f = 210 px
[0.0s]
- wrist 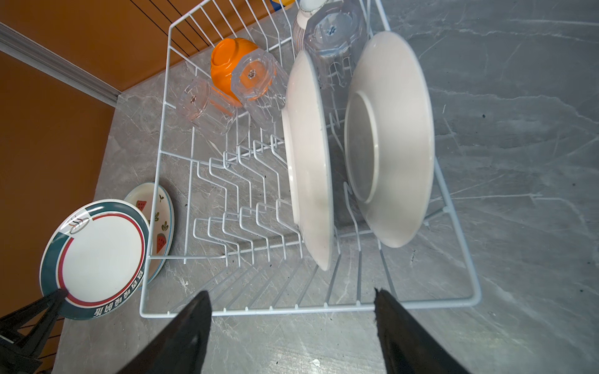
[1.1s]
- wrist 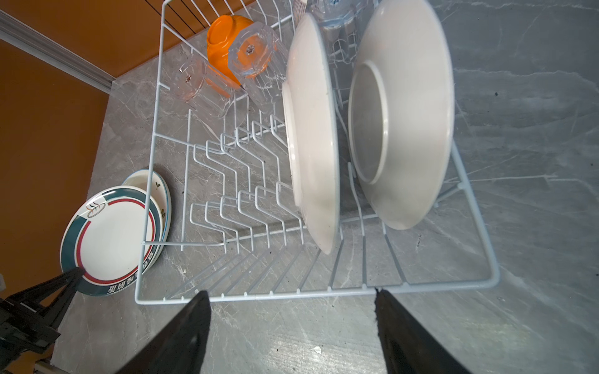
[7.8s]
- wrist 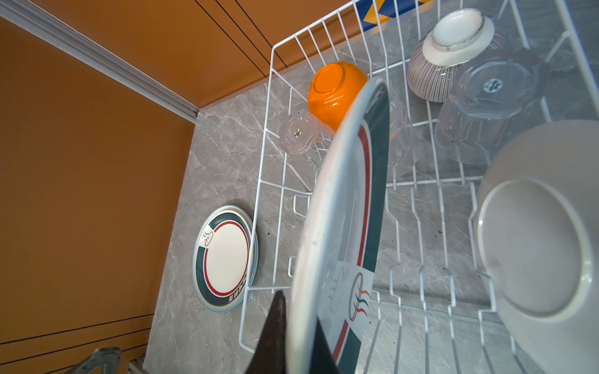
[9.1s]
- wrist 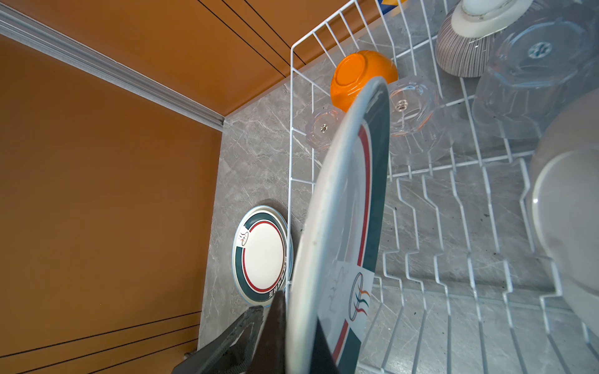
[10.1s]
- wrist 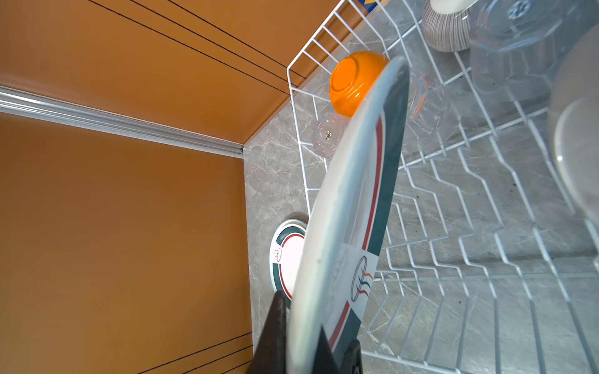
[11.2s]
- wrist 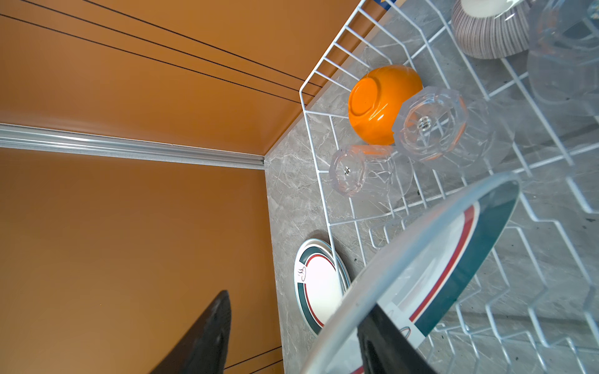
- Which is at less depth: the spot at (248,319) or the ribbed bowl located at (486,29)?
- the ribbed bowl located at (486,29)
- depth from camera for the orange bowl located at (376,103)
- approx. 29.6 centimetres
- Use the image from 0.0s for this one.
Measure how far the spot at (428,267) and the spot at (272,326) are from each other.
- approx. 21.4 centimetres
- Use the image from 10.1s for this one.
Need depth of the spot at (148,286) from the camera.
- approx. 57.5 centimetres
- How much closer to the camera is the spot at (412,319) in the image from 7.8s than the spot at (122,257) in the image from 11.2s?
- 30.8 centimetres
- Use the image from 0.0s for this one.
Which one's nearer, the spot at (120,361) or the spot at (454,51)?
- the spot at (454,51)
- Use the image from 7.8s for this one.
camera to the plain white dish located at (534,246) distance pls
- approx. 16.4 centimetres
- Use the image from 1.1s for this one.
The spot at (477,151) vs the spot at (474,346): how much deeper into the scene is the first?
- approx. 3.2 centimetres
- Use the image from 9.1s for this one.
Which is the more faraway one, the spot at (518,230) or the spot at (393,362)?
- the spot at (393,362)
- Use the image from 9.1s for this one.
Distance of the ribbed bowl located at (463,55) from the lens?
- approx. 25.6 centimetres
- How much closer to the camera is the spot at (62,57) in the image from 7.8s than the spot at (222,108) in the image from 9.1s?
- 26.1 centimetres
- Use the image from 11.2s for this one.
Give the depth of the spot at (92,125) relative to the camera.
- approx. 56.7 centimetres
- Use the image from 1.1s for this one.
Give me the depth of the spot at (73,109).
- approx. 60.8 centimetres
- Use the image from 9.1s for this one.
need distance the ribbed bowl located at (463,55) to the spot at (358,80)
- approx. 12.6 centimetres
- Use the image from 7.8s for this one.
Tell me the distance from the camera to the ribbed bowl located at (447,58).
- approx. 25.4 centimetres
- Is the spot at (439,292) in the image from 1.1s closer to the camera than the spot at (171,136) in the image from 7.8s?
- yep
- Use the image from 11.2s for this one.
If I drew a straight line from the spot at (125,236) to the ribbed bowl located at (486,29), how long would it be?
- approx. 81.6 centimetres
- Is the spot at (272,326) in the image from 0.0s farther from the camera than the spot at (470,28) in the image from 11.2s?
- yep
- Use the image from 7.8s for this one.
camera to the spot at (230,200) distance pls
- approx. 52.0 centimetres
